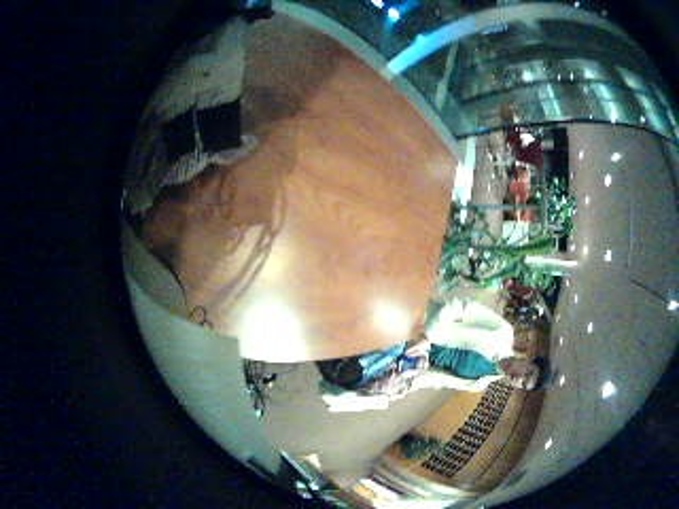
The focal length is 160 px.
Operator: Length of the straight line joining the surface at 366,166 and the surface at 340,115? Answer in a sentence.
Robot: A straight line from the surface at 366,166 to the surface at 340,115 would be 4.1 in long.
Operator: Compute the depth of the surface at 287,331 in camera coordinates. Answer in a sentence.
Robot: In this image, the depth of the surface at 287,331 is roughly 7.2 in.
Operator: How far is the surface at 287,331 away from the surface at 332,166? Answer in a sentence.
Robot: The surface at 332,166 lies at a distance from the surface at 287,331 of about 11.1 in.
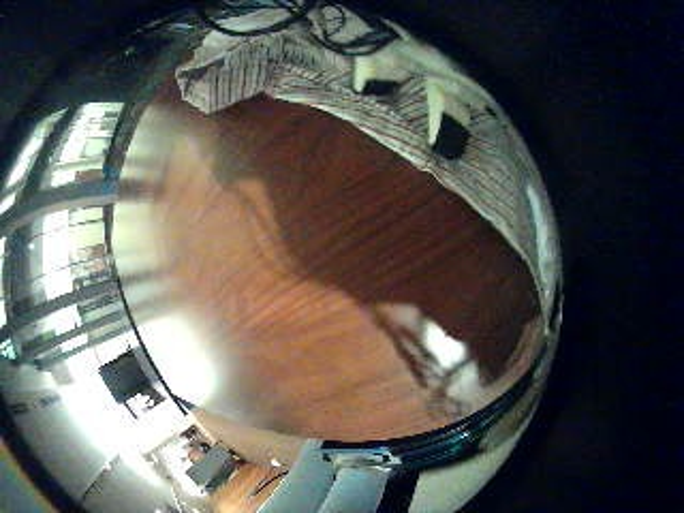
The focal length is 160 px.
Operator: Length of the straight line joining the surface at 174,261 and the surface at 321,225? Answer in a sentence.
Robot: A straight line from the surface at 174,261 to the surface at 321,225 would be 5.8 in long.
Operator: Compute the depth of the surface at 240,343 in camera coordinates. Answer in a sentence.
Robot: In this image, the depth of the surface at 240,343 is roughly 4.7 in.
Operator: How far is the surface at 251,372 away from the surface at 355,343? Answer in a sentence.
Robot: The surface at 355,343 lies at a distance from the surface at 251,372 of about 3.6 in.
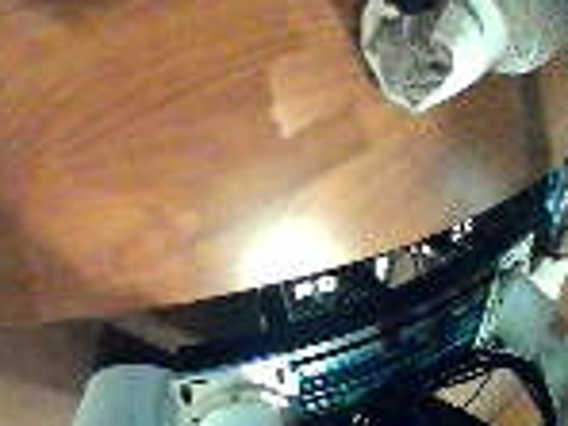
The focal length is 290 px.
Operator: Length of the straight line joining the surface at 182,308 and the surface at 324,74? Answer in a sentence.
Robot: A straight line from the surface at 182,308 to the surface at 324,74 would be 39.9 in long.
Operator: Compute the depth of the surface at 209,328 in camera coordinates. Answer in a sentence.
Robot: In this image, the depth of the surface at 209,328 is roughly 42.3 in.
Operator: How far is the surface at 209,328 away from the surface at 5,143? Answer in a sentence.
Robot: The surface at 5,143 lies at a distance from the surface at 209,328 of about 42.7 in.
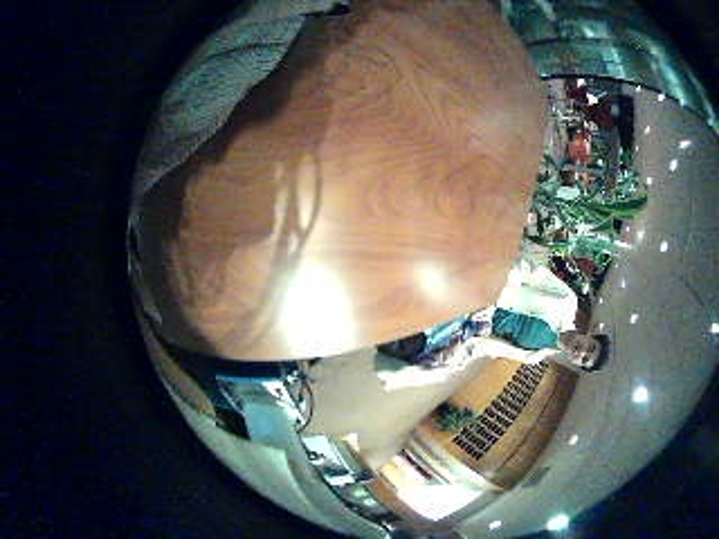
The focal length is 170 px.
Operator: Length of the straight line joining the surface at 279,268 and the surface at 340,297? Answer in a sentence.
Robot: A straight line from the surface at 279,268 to the surface at 340,297 would be 2.3 in long.
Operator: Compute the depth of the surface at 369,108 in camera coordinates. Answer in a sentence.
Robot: In this image, the depth of the surface at 369,108 is roughly 4.2 in.
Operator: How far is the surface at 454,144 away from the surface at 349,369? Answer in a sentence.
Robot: The surface at 349,369 lies at a distance from the surface at 454,144 of about 63.5 in.
